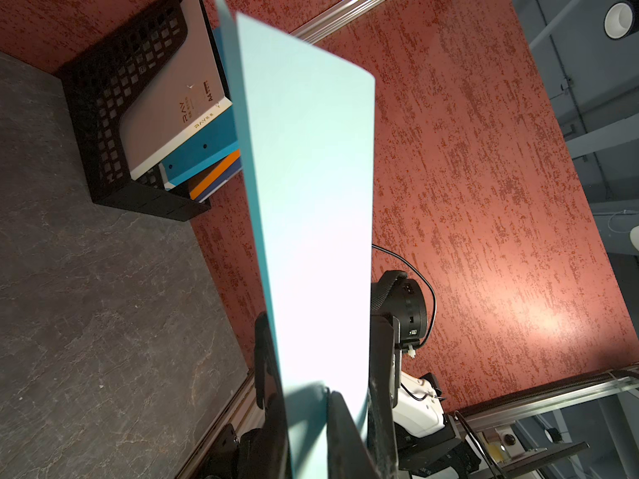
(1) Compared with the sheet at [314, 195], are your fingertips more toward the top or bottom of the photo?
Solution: bottom
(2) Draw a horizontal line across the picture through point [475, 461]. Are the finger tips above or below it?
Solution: above
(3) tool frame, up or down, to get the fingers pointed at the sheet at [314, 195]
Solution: up
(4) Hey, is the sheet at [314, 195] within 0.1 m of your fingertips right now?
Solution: yes
